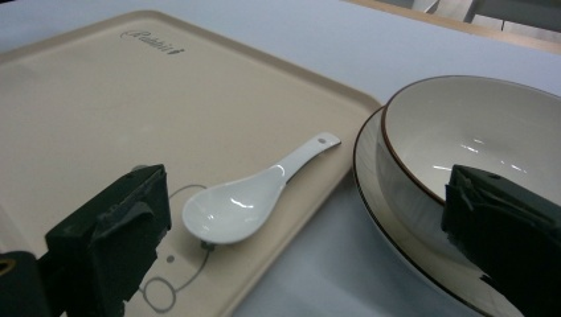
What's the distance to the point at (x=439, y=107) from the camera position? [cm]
approx. 17.8cm

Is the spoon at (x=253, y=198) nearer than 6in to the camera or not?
no

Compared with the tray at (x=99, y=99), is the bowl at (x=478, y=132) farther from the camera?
no

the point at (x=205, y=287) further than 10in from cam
no

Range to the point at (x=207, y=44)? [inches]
approx. 13.7in

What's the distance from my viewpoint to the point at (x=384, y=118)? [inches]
approx. 5.8in

